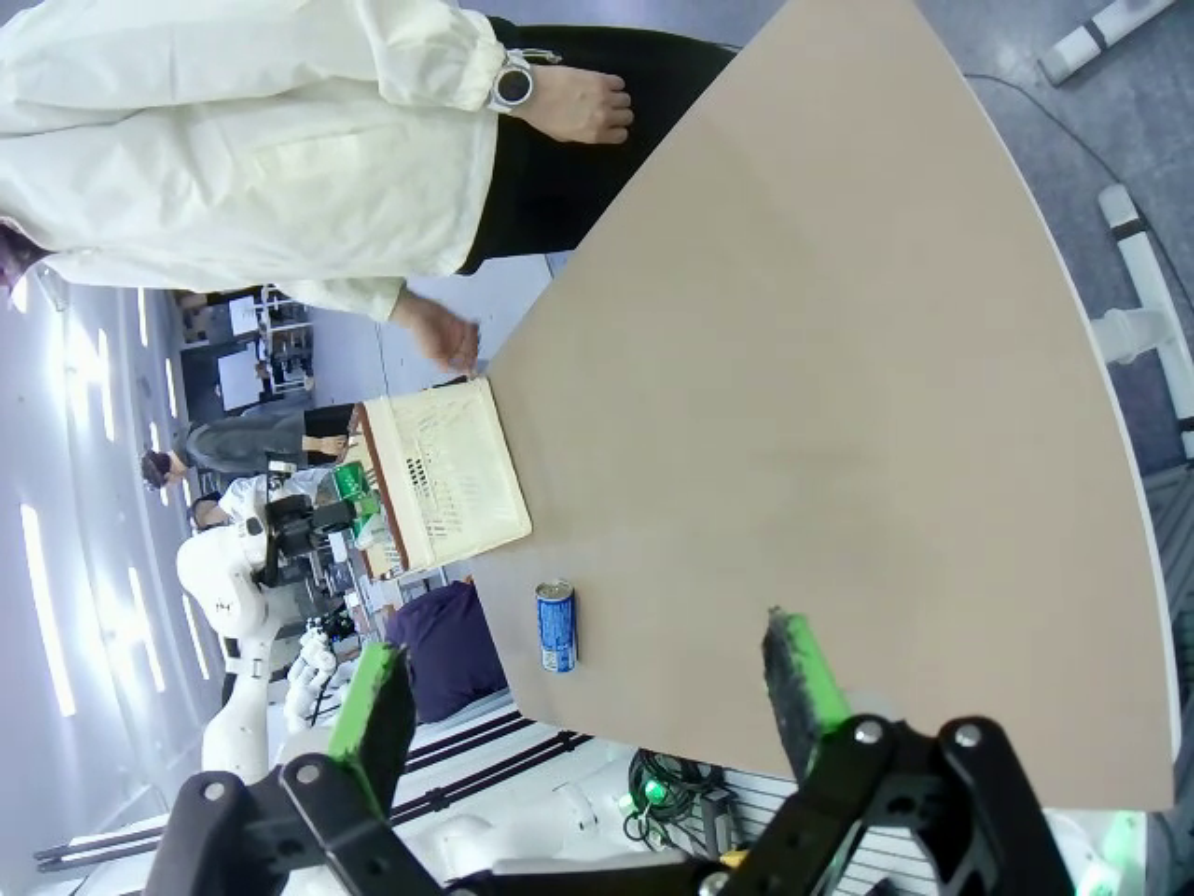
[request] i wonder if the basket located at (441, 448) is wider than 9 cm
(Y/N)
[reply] Y.
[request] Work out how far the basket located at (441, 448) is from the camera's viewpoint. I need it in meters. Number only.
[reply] 0.97
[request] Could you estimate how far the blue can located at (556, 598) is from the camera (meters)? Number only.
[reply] 0.91
